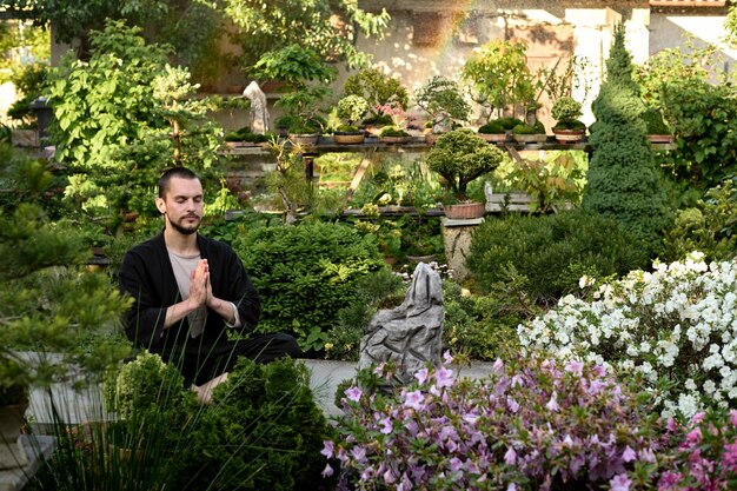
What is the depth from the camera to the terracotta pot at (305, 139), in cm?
1182.0
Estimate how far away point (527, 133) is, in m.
12.09
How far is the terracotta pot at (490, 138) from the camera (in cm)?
1203.9
